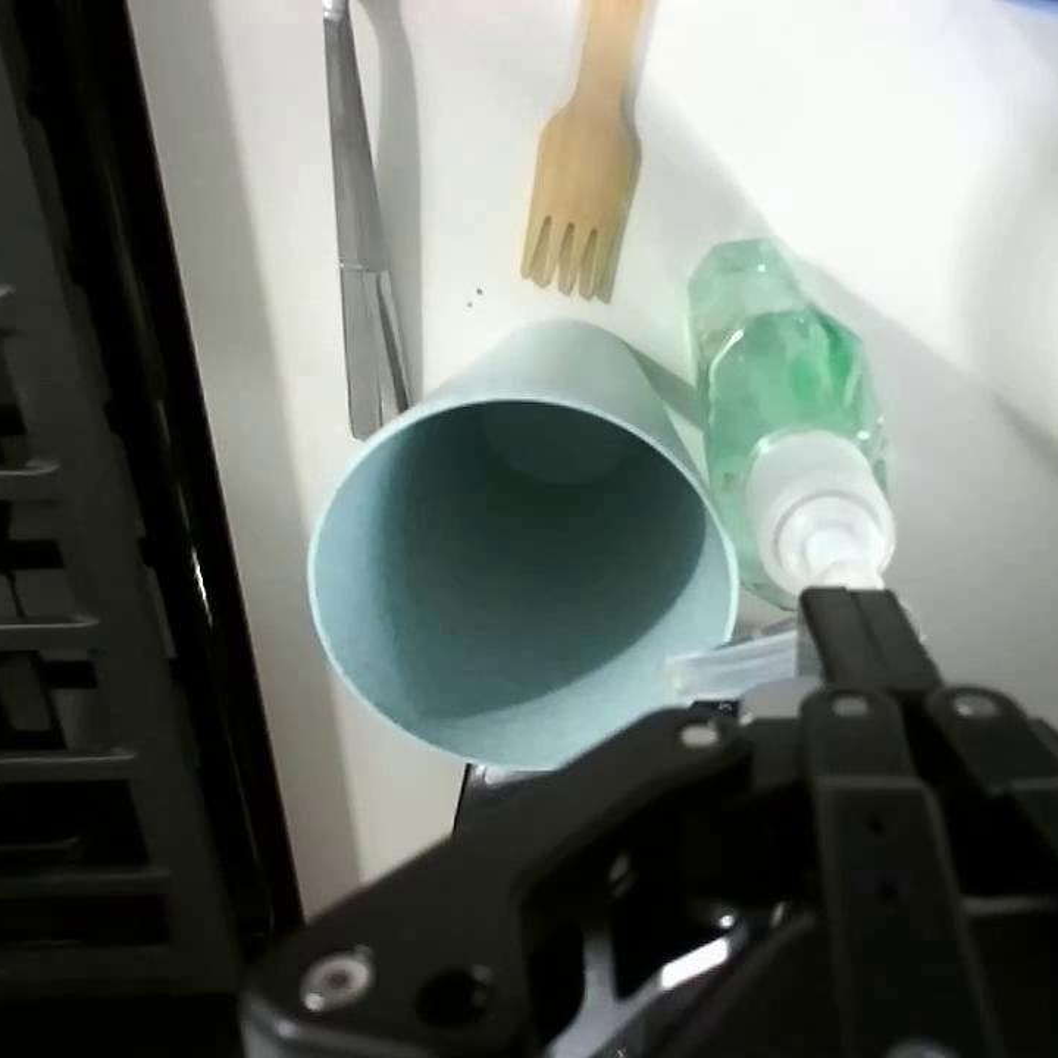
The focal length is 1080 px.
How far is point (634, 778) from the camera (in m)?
0.111
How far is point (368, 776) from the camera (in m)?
0.406
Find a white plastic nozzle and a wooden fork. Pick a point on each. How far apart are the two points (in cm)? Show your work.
White plastic nozzle: pixel (823, 526), depth ≈ 20.1 cm
Wooden fork: pixel (582, 166), depth ≈ 31.1 cm
Offset across the image ≈ 11.7 cm
Depth offset = 31.1 - 20.1 = 11.0 cm
Straight-line distance = √(offset across the image² + depth offset²) = √(11.7² + 11.0²) = 16.1 cm
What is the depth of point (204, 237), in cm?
32.0
